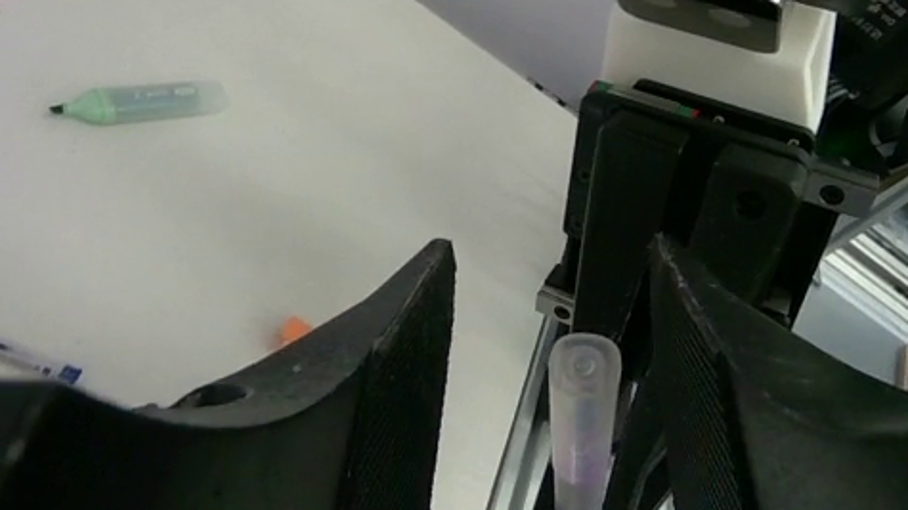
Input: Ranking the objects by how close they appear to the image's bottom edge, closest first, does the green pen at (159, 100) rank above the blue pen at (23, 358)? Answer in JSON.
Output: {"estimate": "no"}
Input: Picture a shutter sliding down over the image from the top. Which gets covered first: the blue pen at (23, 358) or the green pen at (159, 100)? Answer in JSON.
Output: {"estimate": "the green pen"}
